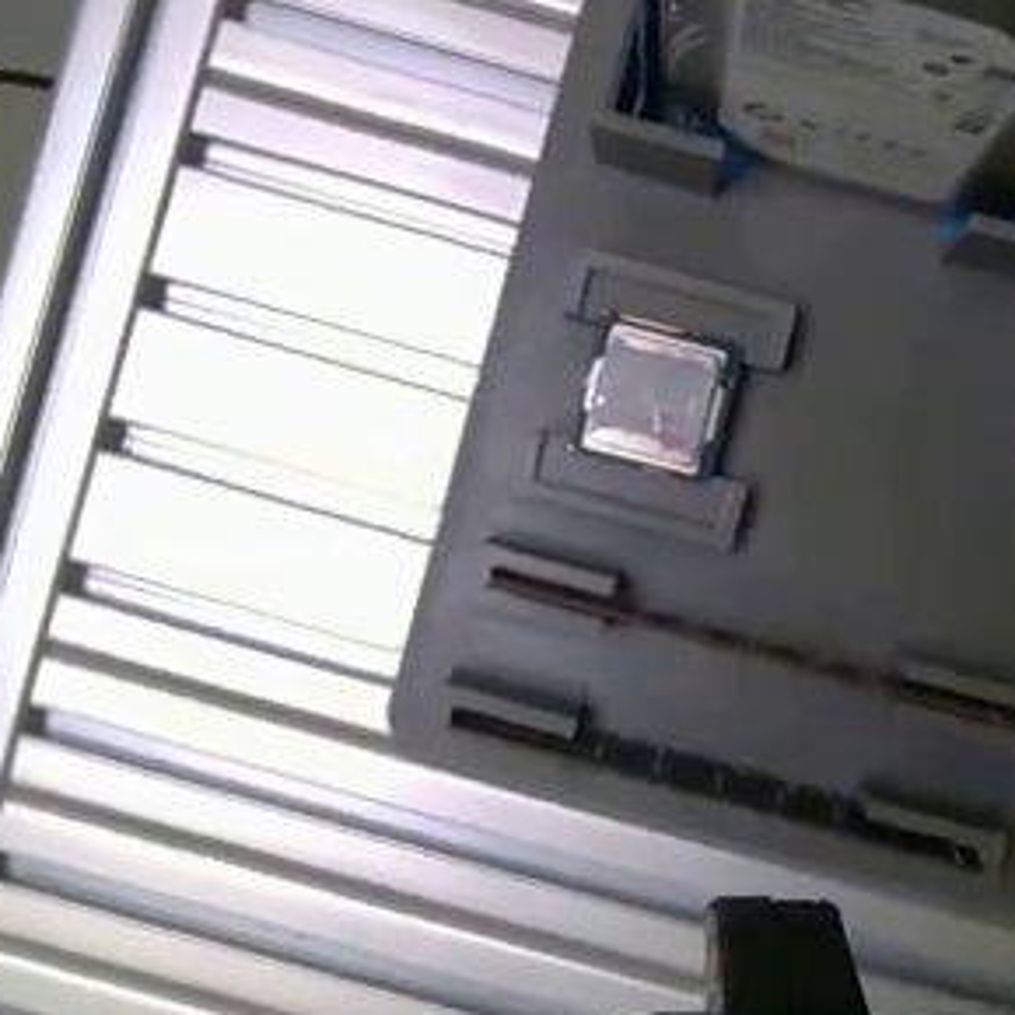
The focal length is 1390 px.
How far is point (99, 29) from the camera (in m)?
0.36
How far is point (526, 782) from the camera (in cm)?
36.0
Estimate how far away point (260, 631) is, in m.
0.37
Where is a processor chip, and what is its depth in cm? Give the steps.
Position in the image: (656, 393)
Opposite edges: (586, 382), (722, 413)
Apparent size = sqrt((722 - 586)**2 + (413 - 382)**2) = 139 px
Actual size ~ 3.5 cm
Distance from the camera = focal length * actual size / apparent size = 1390 * 3.5 / 139 = 35.0 cm
